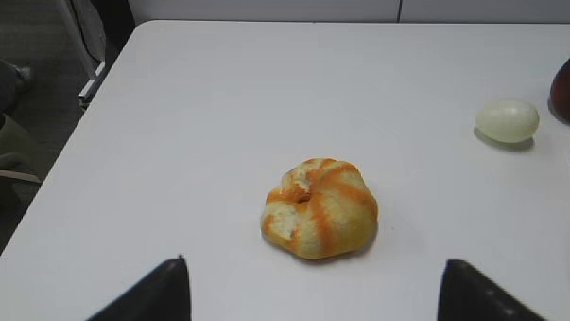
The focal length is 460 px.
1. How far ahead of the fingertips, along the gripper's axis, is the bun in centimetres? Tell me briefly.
I'd say 26.3 cm.
